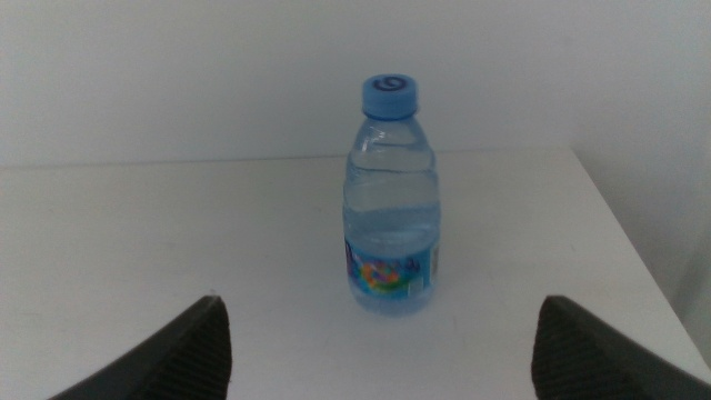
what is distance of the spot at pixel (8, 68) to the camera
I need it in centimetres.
about 52.7 cm
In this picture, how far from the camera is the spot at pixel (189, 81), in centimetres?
about 52.6 cm
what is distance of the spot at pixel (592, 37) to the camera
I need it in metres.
about 0.475 m
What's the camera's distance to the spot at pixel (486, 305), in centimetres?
about 37.2 cm
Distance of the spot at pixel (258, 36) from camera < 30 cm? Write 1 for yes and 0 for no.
0
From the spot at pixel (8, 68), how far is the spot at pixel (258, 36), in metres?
about 0.272 m
